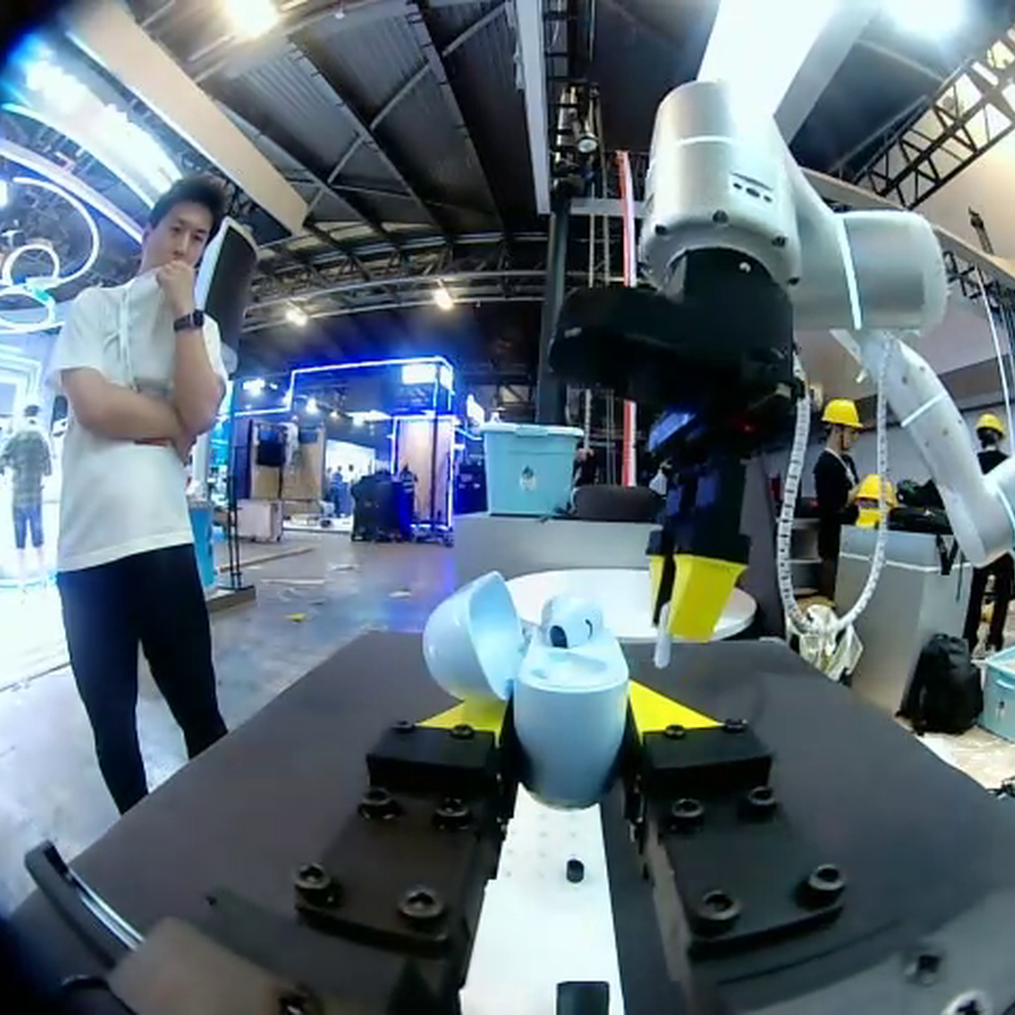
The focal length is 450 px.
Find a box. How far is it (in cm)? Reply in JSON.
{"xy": [531, 459], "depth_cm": 148.3}
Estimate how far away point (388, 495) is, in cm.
590.0
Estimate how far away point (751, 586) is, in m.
1.079
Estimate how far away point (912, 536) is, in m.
1.522
